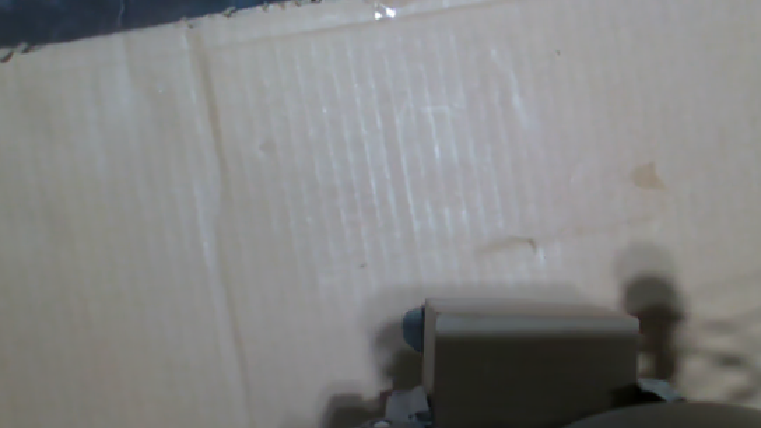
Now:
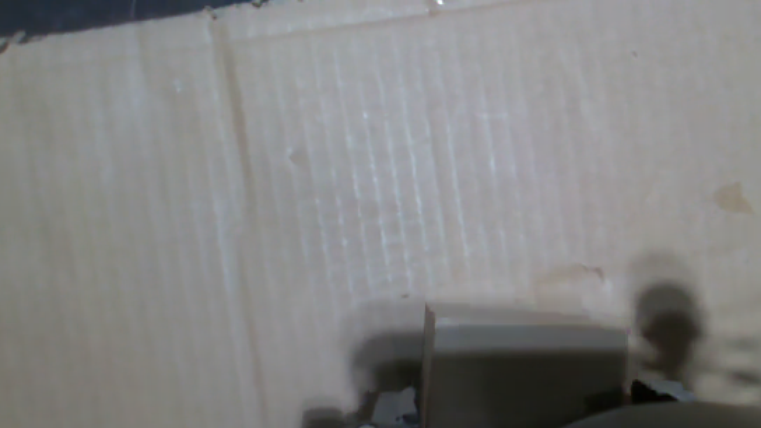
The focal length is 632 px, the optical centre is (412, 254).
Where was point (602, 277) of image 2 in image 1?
[534, 247]
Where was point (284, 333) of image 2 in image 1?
[258, 301]
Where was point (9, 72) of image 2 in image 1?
[13, 77]
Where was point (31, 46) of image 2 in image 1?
[32, 55]
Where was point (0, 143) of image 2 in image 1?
[8, 139]
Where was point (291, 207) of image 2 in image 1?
[262, 191]
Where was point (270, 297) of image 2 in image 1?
[245, 269]
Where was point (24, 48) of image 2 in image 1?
[26, 56]
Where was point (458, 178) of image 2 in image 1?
[407, 163]
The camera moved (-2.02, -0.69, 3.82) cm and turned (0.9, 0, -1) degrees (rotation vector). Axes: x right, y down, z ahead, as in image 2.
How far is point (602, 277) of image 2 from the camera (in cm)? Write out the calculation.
In image 1: (534, 247)
Lens distortion: small
With the camera's turn undone = (534, 247) rotated by (-0.9, 0, 1) degrees = (534, 259)
Shift in x = 534 - 602 = -68 px
Pixels from centre = 534 - 412 = 122 px
Depth = (focal length * move right - pixels from centre * move ahead) / shift = (632 * (-2.02) - 122 * 3.82) / (-68) = (-1276.64 - 466.04) / (-68) = -1742.68 / (-68) = 25.6 cm
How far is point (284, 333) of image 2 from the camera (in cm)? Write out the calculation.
In image 1: (258, 301)
Lens distortion: small
With the camera's turn undone = (258, 301) rotated by (-0.9, 0, 1) degrees = (257, 308)
Shift in x = 257 - 284 = -27 px
Pixels from centre = 257 - 412 = -155 px
Depth = (focal length * move right - pixels from centre * move ahead) / shift = (632 * (-2.02) - (-155) * 3.82) / (-27) = (-1276.64 - (-592.1)) / (-27) = -684.54 / (-27) = 25.4 cm
